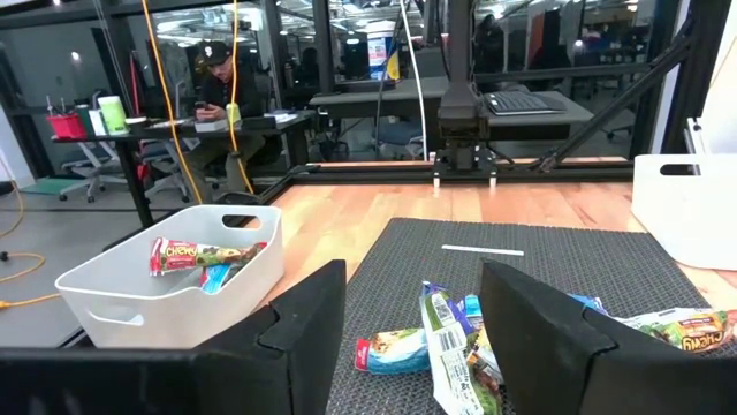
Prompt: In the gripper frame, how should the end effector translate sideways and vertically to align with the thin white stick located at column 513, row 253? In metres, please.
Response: In the end effector's frame, pointing the fingers straight at the thin white stick located at column 513, row 253 calls for a shift of 0.17 metres to the right and 0.16 metres down.

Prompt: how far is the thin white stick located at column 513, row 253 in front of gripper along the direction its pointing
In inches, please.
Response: 13 inches in the pointing direction.

